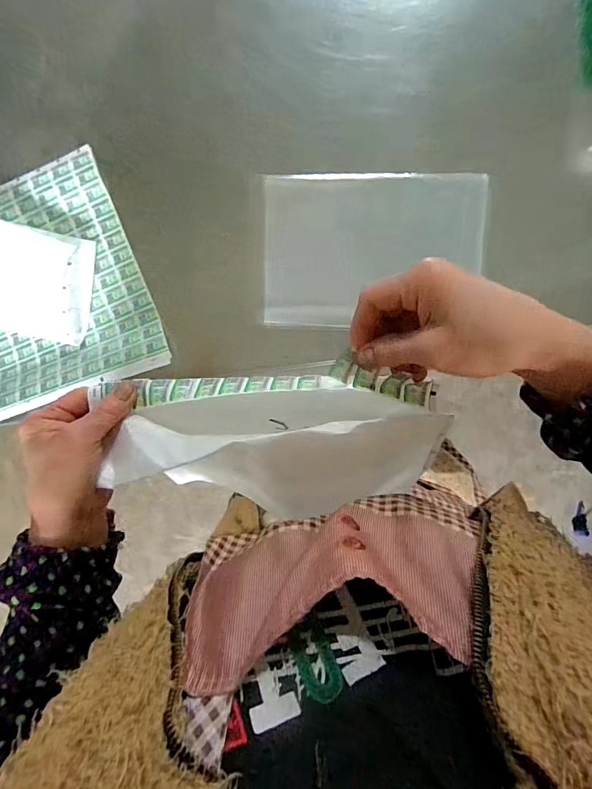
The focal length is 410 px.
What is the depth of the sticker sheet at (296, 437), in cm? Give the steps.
Edge pixels: (108, 451), (443, 442)
Real size: about 26.4 cm
Apparent size = sqrt((443 - 108)^2 + (451 - 442)^2) = 335 px
Depth = focal length * real size / apparent size = 410 * 26.4 / 335 = 32.3 cm
